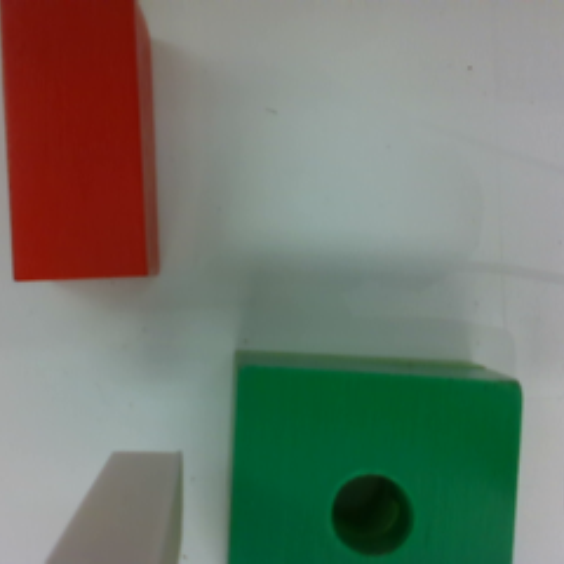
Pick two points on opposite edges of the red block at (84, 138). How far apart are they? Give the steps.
Physical span ≈ 3.2 cm
Opposite edges: (7, 141), (152, 136)
Apparent span = √((152 - 7)² + (141 - 136)²) = 145 px
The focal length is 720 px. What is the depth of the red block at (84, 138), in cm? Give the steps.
Depth = focal length · physical span / apparent span = 720 · 3.2 / 145 = 15.9 cm
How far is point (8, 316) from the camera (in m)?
0.180
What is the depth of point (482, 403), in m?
0.153
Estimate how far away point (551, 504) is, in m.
0.182
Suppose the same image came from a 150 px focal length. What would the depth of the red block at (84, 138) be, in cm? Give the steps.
Depth = focal length · physical span / apparent span = 150 · 3.2 / 145 = 3.3 cm
